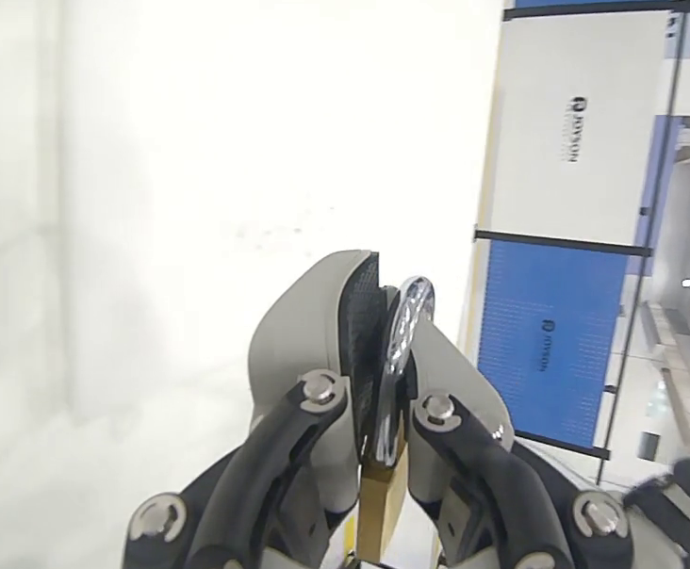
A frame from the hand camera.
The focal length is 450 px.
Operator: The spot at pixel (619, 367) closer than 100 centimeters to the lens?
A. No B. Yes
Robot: A. No
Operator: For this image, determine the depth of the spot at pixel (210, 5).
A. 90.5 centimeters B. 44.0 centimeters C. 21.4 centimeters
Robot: C. 21.4 centimeters
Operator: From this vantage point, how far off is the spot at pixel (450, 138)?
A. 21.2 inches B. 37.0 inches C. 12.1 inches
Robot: A. 21.2 inches
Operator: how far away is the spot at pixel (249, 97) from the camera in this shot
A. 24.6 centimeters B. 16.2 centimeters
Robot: A. 24.6 centimeters
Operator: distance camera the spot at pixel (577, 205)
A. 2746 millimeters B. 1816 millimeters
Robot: A. 2746 millimeters
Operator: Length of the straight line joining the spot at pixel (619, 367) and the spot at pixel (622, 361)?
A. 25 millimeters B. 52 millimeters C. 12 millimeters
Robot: B. 52 millimeters
